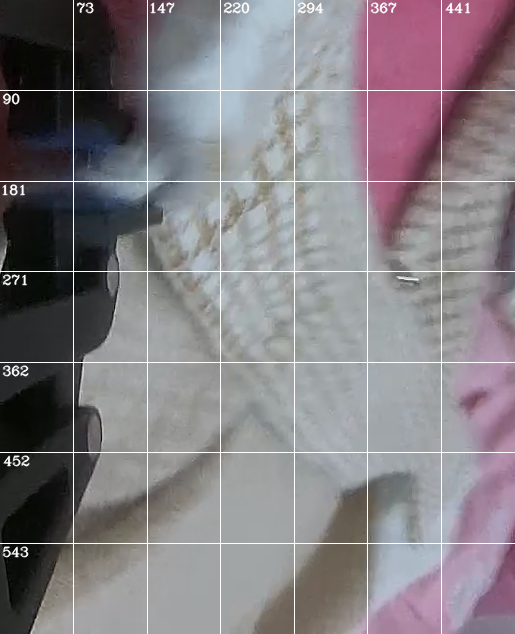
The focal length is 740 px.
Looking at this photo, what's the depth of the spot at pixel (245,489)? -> About 0.381 m
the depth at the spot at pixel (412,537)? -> About 0.613 m
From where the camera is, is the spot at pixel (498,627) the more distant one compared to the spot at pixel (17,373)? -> Yes
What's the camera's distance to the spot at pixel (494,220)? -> About 0.446 m
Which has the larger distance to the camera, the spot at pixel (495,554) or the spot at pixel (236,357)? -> The spot at pixel (495,554)
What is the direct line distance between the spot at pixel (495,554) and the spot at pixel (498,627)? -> About 0.115 m
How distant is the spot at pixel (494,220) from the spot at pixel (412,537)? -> About 0.306 m
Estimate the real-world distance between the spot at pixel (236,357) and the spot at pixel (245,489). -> About 0.143 m
